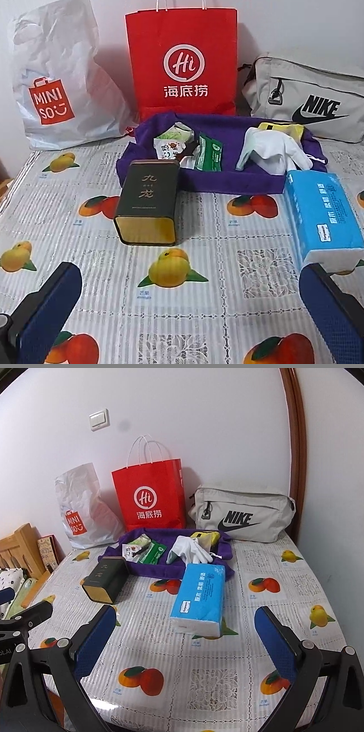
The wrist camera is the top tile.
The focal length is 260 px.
closest to lens, the grey Nike pouch at 314,98 or the purple cloth at 225,181: purple cloth
the dark tea tin at 148,207 width across (meters): 0.08
approx. length of the dark tea tin at 148,207 (meters): 0.13
